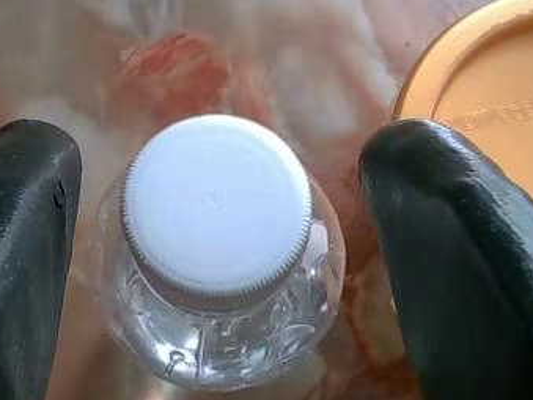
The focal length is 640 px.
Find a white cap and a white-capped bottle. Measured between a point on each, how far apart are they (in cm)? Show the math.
White cap: at (216, 205), depth ≈ 9.0 cm
White-capped bottle: at (219, 240), depth ≈ 8.7 cm
Offset in the image plane ≈ 0.4 cm
Depth offset = 9.0 − 8.7 = 0.3 cm
Total distance = √(offset in the image plane² + depth offset²) = √(0.4² + 0.3²) = 0.5 cm
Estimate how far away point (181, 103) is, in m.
0.240
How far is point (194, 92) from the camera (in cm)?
24.2
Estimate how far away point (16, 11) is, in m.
0.259
